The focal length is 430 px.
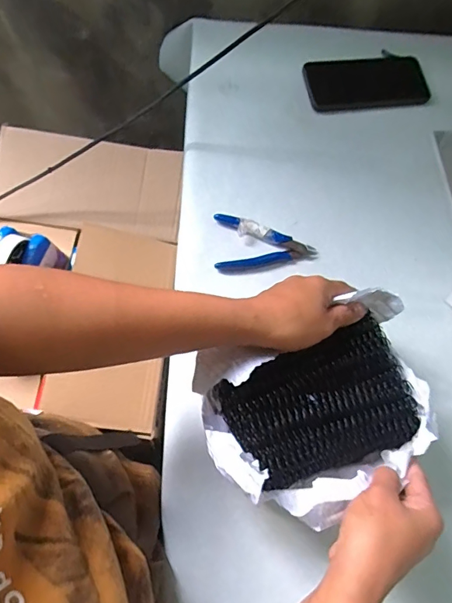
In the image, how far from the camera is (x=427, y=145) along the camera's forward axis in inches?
22.42

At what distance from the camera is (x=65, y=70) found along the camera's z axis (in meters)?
0.90

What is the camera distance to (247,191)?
542mm

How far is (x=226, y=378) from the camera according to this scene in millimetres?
355

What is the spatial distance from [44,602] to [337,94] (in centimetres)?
62.2

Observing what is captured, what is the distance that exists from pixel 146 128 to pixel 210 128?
1.303 feet

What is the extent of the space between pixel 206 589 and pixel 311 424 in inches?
7.28

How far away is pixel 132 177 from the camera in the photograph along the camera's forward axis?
65.1cm

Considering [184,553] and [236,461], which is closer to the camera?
[236,461]

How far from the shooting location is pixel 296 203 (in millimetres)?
538

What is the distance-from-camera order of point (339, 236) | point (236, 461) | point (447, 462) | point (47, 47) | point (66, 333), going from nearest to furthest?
point (66, 333)
point (236, 461)
point (447, 462)
point (339, 236)
point (47, 47)

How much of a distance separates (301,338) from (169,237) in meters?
0.35

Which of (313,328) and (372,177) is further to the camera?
(372,177)

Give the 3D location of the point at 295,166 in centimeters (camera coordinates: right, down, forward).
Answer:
(9.1, -17.7, 56.1)

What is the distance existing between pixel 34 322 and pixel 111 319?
0.05 metres

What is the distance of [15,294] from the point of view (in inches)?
10.88

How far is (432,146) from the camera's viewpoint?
57.1 centimetres

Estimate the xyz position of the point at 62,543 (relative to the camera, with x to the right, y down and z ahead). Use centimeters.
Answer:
(-8.8, 13.0, 23.0)

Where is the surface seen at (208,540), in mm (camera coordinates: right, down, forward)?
(-17, 226, 406)

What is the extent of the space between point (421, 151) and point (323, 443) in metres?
0.42

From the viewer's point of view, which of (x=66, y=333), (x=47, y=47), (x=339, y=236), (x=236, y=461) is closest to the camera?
(x=66, y=333)

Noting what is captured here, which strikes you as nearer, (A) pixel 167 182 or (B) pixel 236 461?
(B) pixel 236 461

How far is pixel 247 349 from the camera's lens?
1.189 feet
